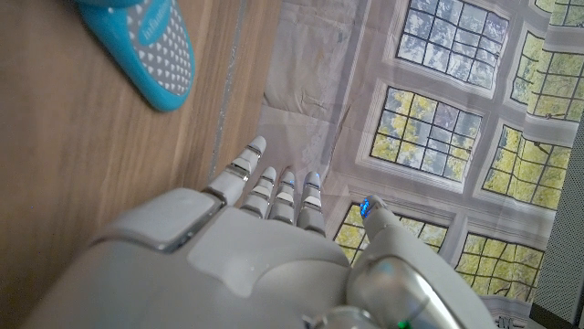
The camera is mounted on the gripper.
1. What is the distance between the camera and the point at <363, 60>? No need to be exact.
~50 cm
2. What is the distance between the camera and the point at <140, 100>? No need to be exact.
~11 cm
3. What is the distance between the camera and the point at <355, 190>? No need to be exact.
~52 cm
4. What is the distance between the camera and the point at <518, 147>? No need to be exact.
~57 cm
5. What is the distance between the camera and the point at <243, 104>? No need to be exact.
~33 cm
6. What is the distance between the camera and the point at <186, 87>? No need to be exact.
~14 cm
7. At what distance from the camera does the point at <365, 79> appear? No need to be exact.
~50 cm
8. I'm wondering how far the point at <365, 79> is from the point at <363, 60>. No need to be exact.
~4 cm
